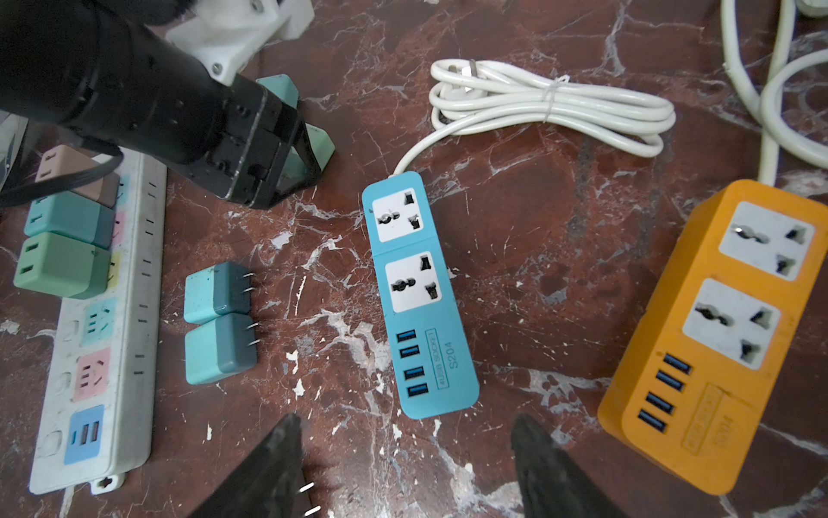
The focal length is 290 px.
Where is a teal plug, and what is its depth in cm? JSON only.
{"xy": [220, 346], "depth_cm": 22.5}
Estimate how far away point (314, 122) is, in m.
0.305
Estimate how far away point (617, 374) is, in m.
0.183
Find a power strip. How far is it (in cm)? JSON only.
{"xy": [438, 387], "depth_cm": 17.8}
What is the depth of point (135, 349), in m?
0.250
